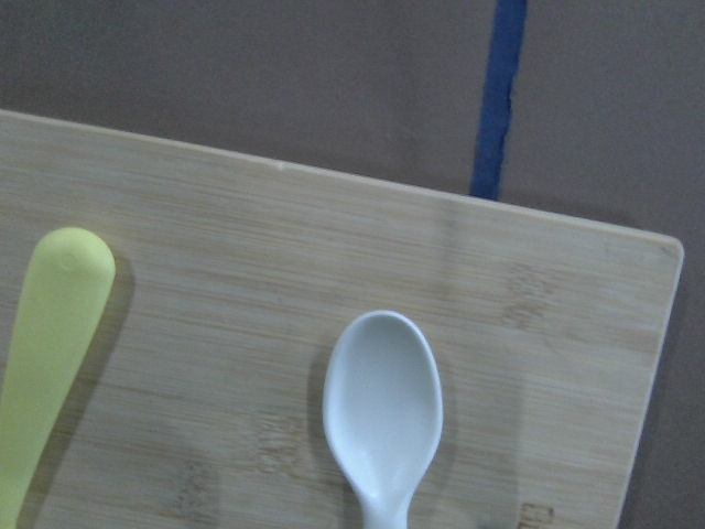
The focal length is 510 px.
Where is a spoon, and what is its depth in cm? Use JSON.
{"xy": [382, 402], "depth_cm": 14.4}
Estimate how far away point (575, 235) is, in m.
0.146
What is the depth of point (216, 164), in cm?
14.6
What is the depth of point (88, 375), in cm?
15.1
